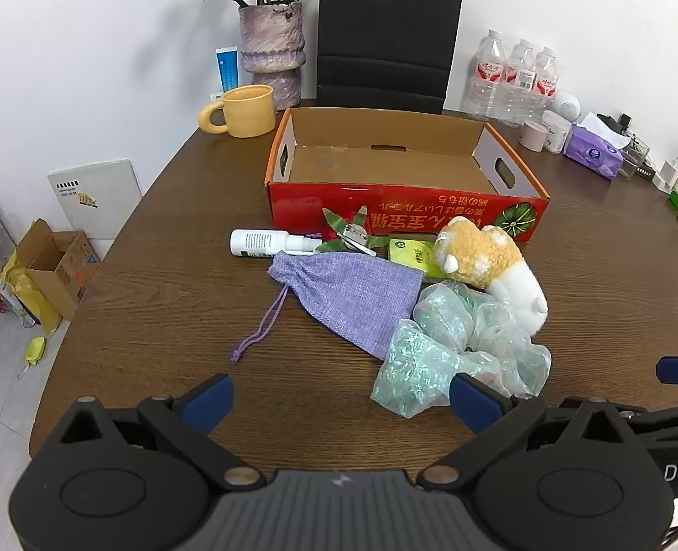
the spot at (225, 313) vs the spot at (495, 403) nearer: The spot at (495, 403)
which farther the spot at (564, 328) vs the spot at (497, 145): The spot at (497, 145)
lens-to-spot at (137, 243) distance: 38.5 centimetres
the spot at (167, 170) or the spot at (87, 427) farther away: The spot at (167, 170)
